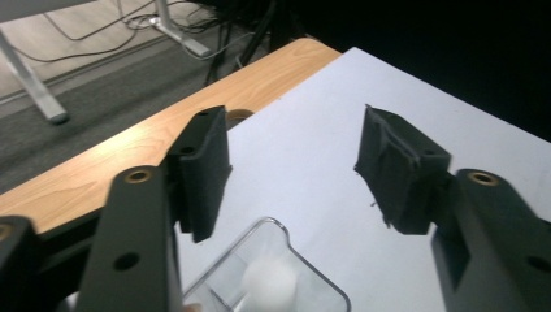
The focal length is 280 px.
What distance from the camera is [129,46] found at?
1485mm

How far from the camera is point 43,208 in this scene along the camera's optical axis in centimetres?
26.3

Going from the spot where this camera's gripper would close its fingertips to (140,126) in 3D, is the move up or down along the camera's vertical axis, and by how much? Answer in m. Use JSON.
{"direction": "up", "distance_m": 0.031}

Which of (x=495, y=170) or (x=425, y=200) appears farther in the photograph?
(x=495, y=170)

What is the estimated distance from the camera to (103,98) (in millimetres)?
1222

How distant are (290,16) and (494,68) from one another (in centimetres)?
74.8

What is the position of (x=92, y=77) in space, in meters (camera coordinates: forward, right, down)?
(1.300, -0.849, -0.367)

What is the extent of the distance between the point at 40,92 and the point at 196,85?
632 millimetres

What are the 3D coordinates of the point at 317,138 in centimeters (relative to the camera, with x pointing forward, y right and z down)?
(32.9, 4.9, -2.1)

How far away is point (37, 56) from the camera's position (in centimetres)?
135.1

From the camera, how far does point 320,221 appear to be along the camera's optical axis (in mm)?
262

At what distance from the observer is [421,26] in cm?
82.9

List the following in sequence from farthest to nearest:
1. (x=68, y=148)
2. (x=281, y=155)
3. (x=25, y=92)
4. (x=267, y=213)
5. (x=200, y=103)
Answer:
(x=25, y=92)
(x=68, y=148)
(x=200, y=103)
(x=281, y=155)
(x=267, y=213)

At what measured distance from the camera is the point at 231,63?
4.823ft

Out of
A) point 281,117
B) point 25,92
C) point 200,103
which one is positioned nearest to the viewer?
point 281,117

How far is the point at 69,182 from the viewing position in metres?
0.283

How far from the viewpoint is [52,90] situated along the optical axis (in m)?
1.221

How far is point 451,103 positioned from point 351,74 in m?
0.144

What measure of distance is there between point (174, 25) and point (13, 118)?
930mm

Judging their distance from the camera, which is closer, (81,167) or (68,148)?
(81,167)

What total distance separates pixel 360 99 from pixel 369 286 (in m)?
0.242

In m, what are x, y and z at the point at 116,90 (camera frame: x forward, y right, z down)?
(1.261, -0.717, -0.297)

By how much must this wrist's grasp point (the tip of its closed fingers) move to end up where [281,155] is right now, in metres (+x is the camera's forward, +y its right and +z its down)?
(0.200, 0.001, 0.004)

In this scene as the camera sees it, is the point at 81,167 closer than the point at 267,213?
No

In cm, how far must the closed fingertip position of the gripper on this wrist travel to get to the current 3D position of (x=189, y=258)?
16.9

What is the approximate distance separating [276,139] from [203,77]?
117.3cm

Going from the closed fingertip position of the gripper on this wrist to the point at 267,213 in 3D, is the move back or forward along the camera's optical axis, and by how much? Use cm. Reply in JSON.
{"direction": "forward", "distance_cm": 15.5}
